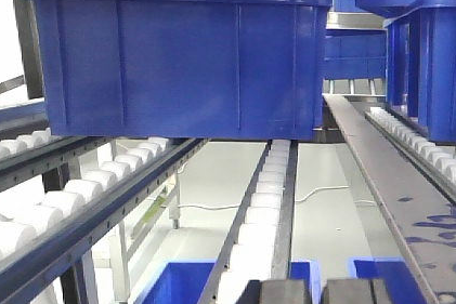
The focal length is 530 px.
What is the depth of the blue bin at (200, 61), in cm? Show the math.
Physical size: about 31.5 cm
Edges: (42, 59), (320, 64)
Size in pixels = sqrt((320 - 42)^2 + (64 - 59)^2) = 278 px
Depth = focal length * physical size / size in pixels = 530 * 31.5 / 278 = 60.1 cm
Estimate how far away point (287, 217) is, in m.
0.398
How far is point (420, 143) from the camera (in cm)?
60.4
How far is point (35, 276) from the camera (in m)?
0.315
